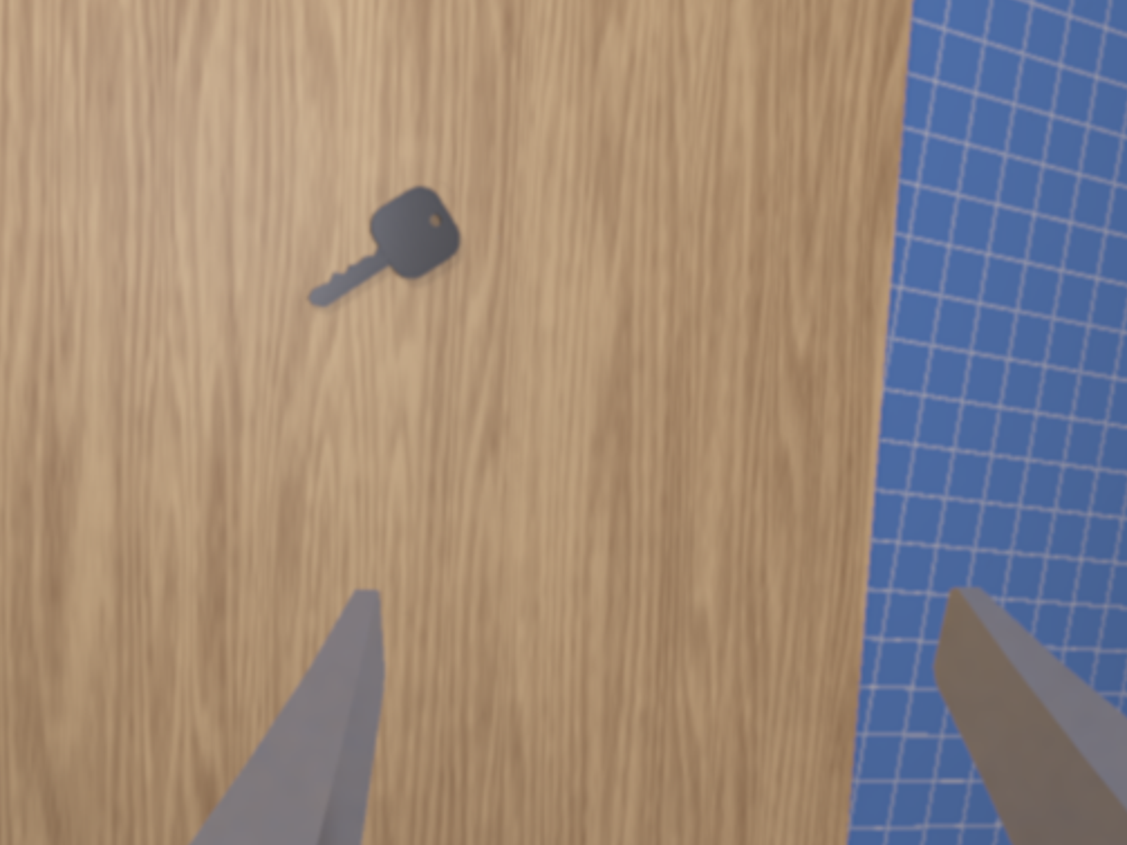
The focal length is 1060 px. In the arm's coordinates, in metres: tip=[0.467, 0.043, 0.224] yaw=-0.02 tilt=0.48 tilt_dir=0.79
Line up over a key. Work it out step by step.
Key: at (399, 243)
Spot straight below the gripper: (300, 401)
Error right in the picture ≈ 0.035 m
Error up in the picture ≈ 0.054 m
Picture right, in the arm's axes = (cos(yaw), sin(yaw)) = (cos(-0.02), sin(-0.02)) = (1.000, -0.020)
Picture up, in the arm's axes = (-sin(yaw), cos(yaw)) = (0.020, 1.000)
Move = error right · picture right + error up · picture up = 0.035 · (1.000, -0.020) + 0.054 · (0.020, 1.000) = (0.036, 0.053) m
New position = tip + move = (0.467, 0.043) + (0.036, 0.053) = (0.503, 0.096) m
Length of the move = √(0.036² + 0.053²) = 0.064 m
Lined up already (within 0.02 m)? 0.064 ≥ 0.02, so no
